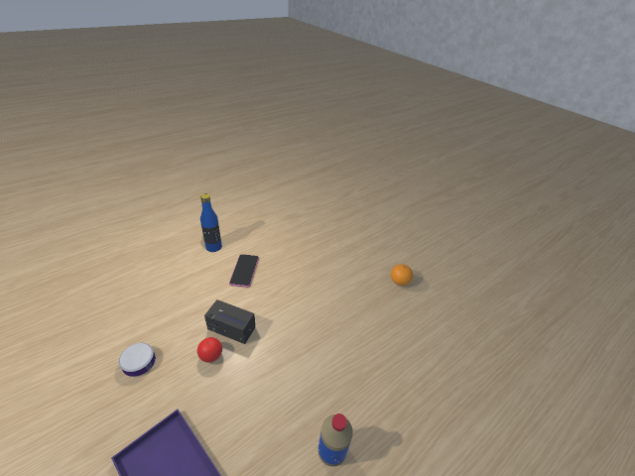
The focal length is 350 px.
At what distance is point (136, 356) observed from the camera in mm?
935

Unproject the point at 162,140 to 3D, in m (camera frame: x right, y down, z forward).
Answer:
(-0.867, -0.545, 1.952)

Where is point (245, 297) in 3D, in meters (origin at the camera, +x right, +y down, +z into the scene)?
(-0.238, 0.195, 1.155)

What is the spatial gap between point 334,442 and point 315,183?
3.944 feet

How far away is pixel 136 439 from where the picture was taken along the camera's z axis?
0.798 meters

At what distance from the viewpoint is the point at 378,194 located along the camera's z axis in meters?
1.670

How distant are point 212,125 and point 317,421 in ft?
5.994

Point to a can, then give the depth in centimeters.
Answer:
(137, 359), 92.9 centimeters

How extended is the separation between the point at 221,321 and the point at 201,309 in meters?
0.147

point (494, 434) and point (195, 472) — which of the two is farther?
point (494, 434)

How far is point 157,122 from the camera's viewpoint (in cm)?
212.2

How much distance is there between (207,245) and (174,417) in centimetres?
59.9

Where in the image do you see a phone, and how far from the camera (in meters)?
[244, 271], 1.230 meters

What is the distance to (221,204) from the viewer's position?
1.532 m

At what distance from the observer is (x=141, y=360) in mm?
928

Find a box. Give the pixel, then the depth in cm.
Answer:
[230,321], 99.4 cm

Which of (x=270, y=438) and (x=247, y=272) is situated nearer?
(x=270, y=438)

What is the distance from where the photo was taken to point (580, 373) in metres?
1.020

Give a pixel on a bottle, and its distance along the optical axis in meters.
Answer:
(334, 439), 0.723 meters

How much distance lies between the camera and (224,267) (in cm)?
125.0

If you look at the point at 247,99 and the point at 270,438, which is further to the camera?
the point at 247,99
